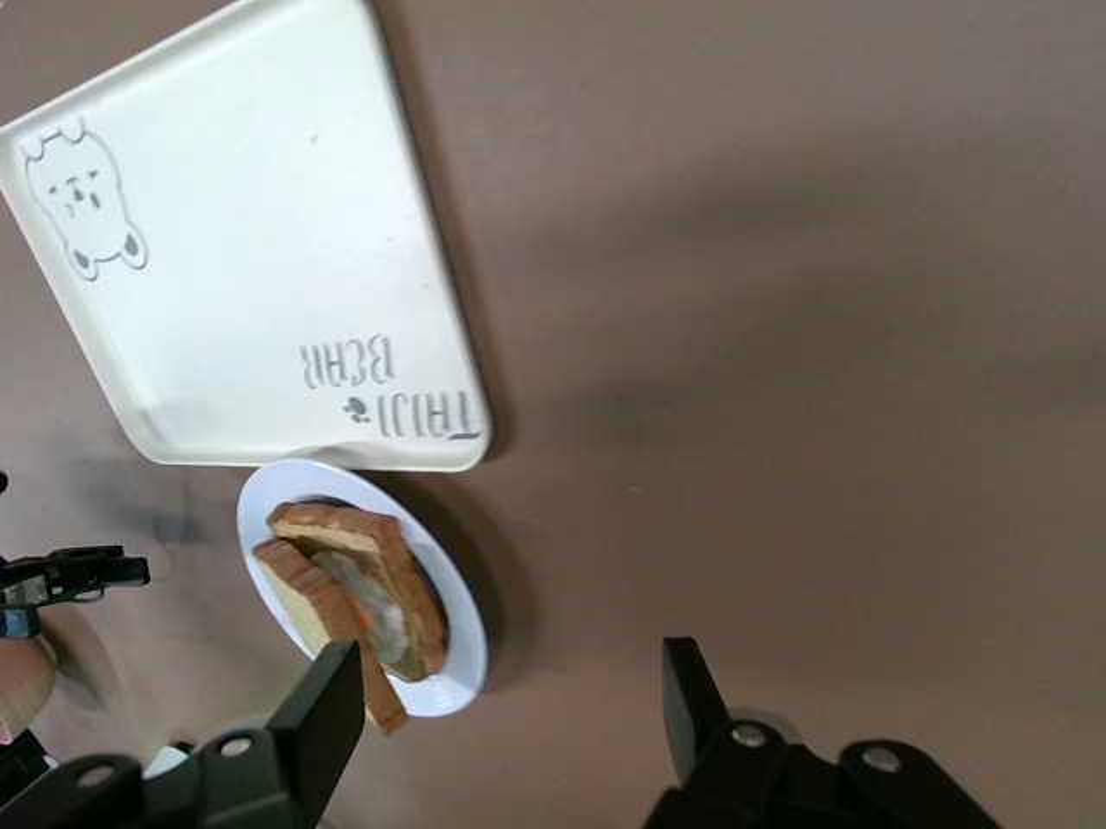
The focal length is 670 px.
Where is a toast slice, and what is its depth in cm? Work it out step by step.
Pixel: (343, 536)
Endpoints: (317, 505), (443, 658)
Apparent span = √((443 − 317)² + (658 − 505)²) = 198 px
True span ≈ 13.3 cm
Depth = focal length × true span / apparent span = 670 × 13.3 / 198 = 45.0 cm
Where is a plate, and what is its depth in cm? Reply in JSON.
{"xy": [298, 479], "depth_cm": 44.4}
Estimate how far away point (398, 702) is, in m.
0.41
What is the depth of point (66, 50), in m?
0.41
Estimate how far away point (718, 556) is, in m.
0.35
